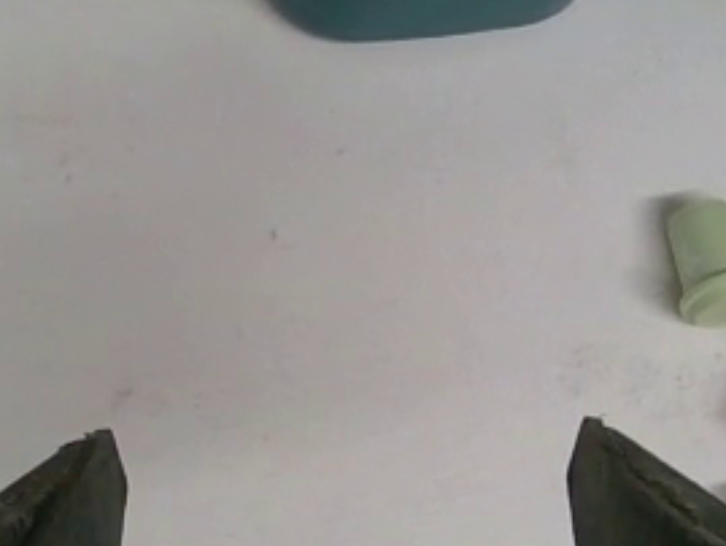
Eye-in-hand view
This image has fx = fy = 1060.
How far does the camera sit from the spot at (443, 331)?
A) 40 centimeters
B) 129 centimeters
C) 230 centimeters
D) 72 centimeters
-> A
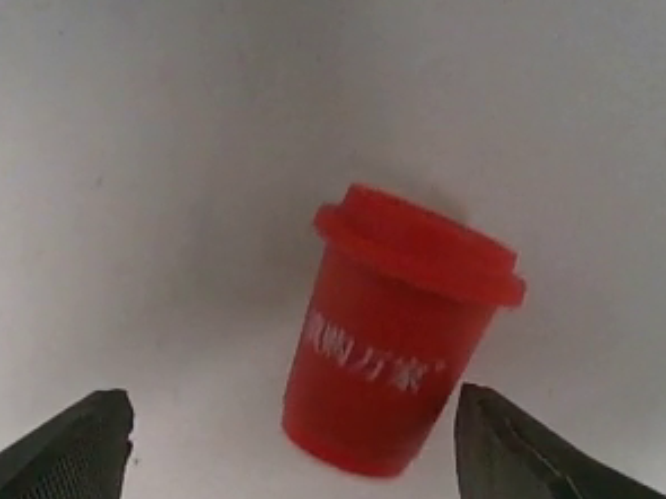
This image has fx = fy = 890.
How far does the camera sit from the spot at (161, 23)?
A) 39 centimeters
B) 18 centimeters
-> B
